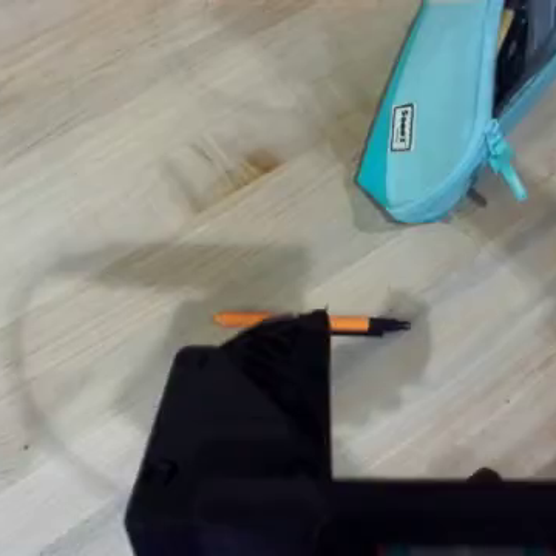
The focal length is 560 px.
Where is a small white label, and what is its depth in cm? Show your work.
Location: (403, 113)
Edge pixels: (403, 105), (403, 150)
Size in pixels = 150 - 105 = 45 px
Real size ~ 3.2 cm
Depth = focal length * real size / size in pixels = 560 * 3.2 / 45 = 39.8 cm
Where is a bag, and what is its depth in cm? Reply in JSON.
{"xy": [465, 90], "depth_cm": 36.0}
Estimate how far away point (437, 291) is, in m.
0.448
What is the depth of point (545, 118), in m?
0.475
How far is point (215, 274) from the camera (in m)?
0.406
